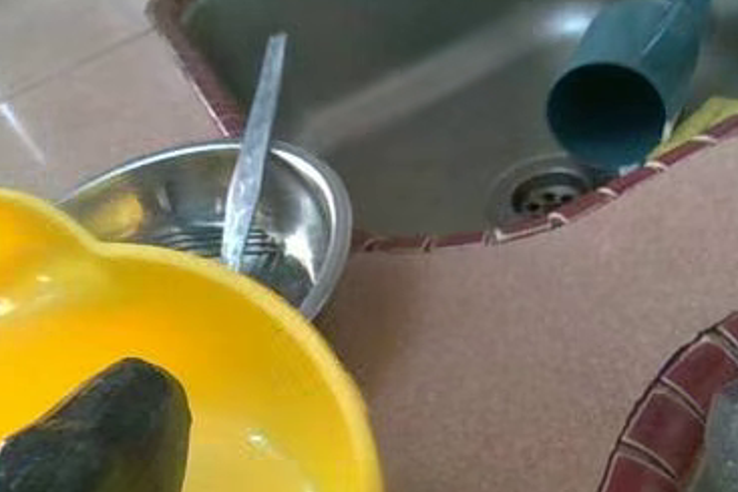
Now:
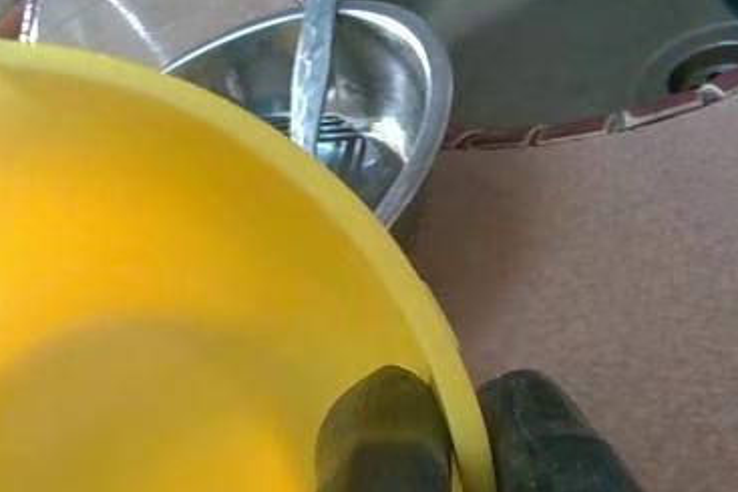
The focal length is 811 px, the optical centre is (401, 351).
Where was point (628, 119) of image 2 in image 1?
[498, 235]
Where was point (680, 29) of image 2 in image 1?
[519, 156]
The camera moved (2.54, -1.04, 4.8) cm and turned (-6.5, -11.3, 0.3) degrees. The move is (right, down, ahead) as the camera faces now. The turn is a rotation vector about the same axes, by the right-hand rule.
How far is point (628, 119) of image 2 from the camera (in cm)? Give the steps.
Same point in image 1: (498, 235)
Lens distortion: small
Corrected for the turn = (498, 235) rotated by (6.5, 11.3, -0.3) degrees = (670, 130)
Parallax in x = 670 - 628 = 42 px
Pixels from centre = 670 - 401 = 269 px
Depth = (focal length · move right - pixels from centre · move ahead) / parallax = (811 · 2.54 - 269 · 4.8) / 42 = (2059.94 - 1291.2) / 42 = 768.74 / 42 = 18.3 cm
